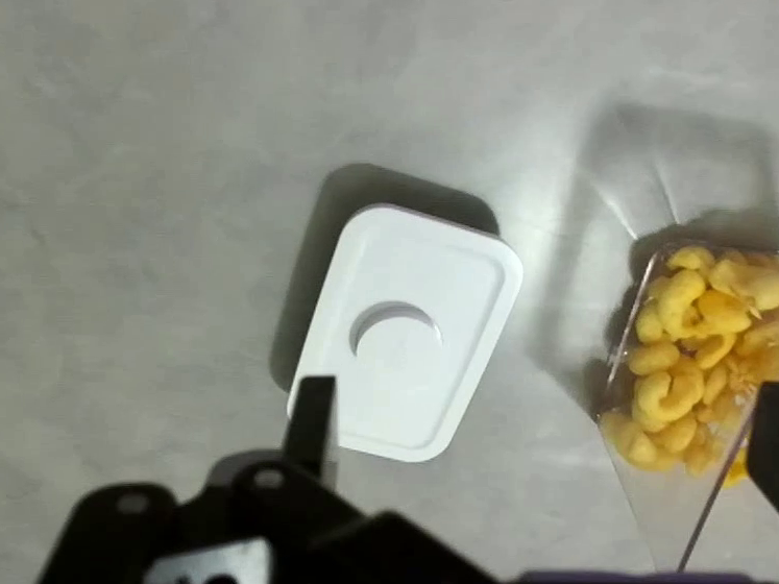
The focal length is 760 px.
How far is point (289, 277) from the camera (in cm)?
45.7
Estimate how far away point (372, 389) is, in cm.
46.6
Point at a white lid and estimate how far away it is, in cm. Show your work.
Location: (422, 282)
Opposite edges: (316, 308), (485, 364)
Apparent size = √((485 - 316)² + (364 - 308)²) = 178 px
True size ≈ 10.5 cm
Depth = focal length · true size / apparent size = 760 · 10.5 / 178 = 44.8 cm
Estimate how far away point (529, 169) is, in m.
0.428
